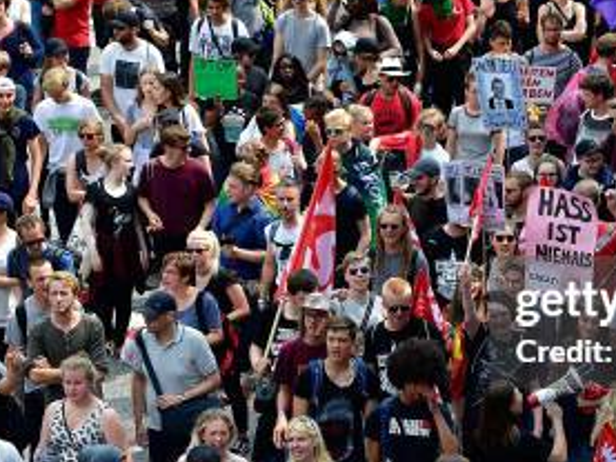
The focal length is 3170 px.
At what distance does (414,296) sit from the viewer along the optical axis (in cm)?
1599

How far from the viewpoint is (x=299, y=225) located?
17491 millimetres

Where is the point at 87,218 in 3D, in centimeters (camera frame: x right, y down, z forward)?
(-128, -7, 1842)

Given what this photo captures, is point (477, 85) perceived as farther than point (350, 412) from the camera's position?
Yes

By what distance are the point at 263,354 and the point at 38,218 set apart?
71.3 inches

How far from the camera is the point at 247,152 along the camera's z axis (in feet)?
60.1

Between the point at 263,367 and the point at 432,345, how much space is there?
4.86ft

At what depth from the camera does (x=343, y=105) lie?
1964 centimetres

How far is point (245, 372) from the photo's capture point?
1726 cm

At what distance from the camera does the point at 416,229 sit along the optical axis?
58.1 ft

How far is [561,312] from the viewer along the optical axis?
16.2 metres

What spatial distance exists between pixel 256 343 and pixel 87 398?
1750mm

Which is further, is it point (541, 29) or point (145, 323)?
point (541, 29)

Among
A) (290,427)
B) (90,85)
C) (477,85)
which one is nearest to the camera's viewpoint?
(290,427)

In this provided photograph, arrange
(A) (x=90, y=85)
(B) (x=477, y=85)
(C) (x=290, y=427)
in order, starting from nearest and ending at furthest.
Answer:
(C) (x=290, y=427)
(B) (x=477, y=85)
(A) (x=90, y=85)

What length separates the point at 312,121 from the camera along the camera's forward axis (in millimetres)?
19197

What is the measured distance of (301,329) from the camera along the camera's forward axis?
627 inches

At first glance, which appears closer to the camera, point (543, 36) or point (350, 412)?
point (350, 412)

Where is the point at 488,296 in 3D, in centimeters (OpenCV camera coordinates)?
(92, 34, 1620)

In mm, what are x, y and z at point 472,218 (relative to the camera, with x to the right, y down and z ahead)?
(900, -67, 17301)

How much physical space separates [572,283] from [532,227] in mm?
372

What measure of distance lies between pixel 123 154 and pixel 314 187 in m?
1.33

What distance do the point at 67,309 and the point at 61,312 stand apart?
0.04 metres
